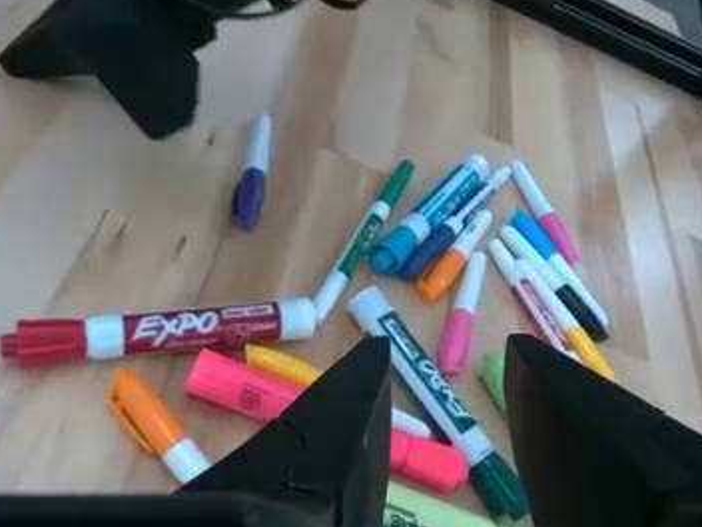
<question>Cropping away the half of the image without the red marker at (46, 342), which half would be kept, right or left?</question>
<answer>Left</answer>
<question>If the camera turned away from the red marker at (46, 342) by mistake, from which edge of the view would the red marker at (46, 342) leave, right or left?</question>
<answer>Left</answer>
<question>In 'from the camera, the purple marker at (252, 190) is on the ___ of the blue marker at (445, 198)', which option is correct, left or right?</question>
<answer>Left</answer>
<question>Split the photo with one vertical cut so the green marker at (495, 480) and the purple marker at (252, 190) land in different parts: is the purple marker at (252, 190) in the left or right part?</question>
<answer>Left</answer>
